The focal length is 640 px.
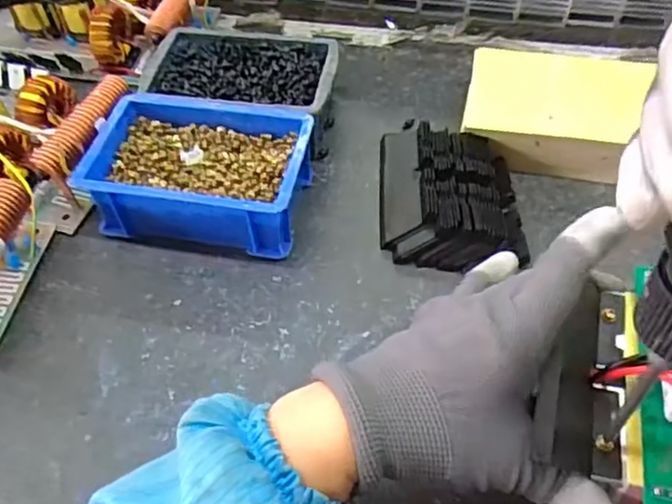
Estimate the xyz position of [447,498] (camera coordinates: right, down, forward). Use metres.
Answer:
(0.061, 0.135, 0.352)

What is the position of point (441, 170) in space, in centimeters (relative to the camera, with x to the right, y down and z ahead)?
(7.7, -5.9, 46.6)

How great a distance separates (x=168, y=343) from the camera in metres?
0.412

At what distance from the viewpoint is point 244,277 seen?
0.445m

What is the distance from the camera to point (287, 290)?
1.433 feet

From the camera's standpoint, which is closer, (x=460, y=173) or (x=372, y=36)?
(x=460, y=173)

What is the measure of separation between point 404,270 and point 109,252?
0.697 ft

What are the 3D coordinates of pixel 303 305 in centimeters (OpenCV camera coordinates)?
(-2.1, 3.6, 42.9)

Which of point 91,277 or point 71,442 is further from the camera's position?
point 91,277

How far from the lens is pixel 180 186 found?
1.517 feet

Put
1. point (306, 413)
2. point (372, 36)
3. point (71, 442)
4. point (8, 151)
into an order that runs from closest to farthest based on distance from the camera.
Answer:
point (306, 413), point (71, 442), point (8, 151), point (372, 36)

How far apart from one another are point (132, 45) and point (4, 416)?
368 mm

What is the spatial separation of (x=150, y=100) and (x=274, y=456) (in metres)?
0.332

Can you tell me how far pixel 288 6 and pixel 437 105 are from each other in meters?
0.219

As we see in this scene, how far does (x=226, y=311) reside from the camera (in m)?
0.428

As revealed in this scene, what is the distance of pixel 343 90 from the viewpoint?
57.5 centimetres

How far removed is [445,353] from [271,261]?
0.207 m

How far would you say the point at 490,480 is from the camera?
0.859ft

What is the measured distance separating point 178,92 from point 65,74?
16.5 centimetres

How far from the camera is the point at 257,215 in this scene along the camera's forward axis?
42.3 centimetres

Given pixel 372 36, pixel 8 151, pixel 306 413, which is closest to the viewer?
pixel 306 413

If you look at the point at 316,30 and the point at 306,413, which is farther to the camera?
the point at 316,30

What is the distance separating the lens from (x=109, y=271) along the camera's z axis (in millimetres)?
454
